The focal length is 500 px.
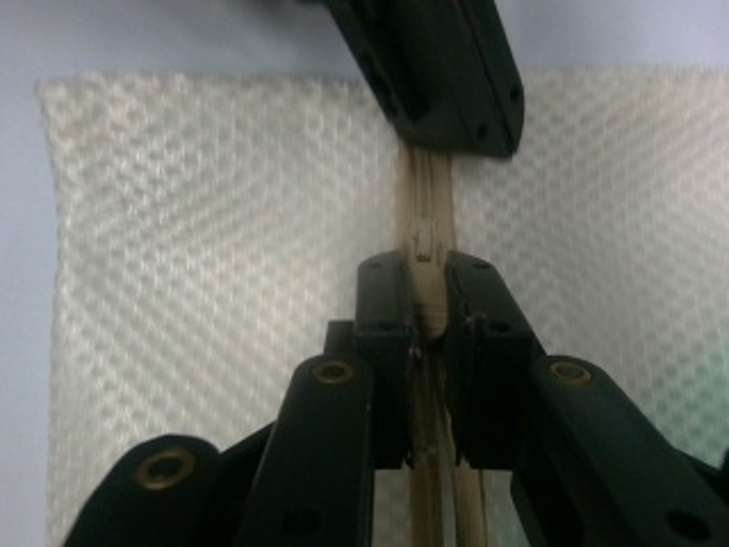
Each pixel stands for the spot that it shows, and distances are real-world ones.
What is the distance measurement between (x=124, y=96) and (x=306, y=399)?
92mm

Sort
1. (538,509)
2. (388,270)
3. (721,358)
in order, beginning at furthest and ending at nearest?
1. (721,358)
2. (388,270)
3. (538,509)

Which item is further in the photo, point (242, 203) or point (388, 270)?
point (242, 203)

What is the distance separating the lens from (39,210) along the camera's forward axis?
120 millimetres

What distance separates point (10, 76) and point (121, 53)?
0.028 m

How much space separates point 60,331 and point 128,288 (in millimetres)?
19

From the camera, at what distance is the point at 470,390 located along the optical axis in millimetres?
73

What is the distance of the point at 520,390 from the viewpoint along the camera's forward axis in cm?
7.1

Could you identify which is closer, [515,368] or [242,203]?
[515,368]

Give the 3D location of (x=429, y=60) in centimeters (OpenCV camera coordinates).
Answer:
(1.1, -3.7, 8.5)

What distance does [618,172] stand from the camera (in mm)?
119

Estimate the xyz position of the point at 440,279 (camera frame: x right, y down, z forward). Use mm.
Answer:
(14, 1, 94)

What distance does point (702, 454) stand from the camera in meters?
0.111

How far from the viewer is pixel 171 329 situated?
11.4 cm

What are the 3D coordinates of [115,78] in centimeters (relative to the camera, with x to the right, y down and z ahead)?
(-6.0, -4.7, 11.9)

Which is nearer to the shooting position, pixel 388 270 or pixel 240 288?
pixel 388 270

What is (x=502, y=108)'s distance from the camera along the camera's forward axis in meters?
0.093

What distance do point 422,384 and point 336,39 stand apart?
8.7cm

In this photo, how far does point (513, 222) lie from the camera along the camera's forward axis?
0.117 meters

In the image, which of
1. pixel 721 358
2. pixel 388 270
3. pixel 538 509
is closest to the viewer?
pixel 538 509

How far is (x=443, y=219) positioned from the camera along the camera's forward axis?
0.340 ft

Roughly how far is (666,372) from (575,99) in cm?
6.9

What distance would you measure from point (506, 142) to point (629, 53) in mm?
56
